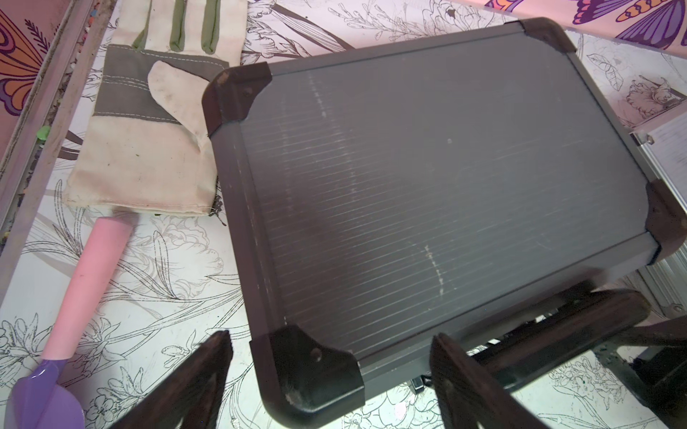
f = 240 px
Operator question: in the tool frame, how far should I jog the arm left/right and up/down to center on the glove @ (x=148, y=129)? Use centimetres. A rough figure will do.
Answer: Move 18 centimetres left and 5 centimetres up.
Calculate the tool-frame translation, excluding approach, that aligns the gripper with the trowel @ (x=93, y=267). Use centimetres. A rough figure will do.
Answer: You'd move 19 centimetres left and 4 centimetres down.
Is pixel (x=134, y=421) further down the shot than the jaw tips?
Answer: Yep.
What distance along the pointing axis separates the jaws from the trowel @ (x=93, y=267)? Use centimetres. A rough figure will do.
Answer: Around 9 centimetres to go.
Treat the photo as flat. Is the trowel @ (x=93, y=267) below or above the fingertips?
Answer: The trowel @ (x=93, y=267) appears above the fingertips in the photo.
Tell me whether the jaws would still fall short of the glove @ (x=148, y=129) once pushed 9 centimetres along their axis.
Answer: Yep
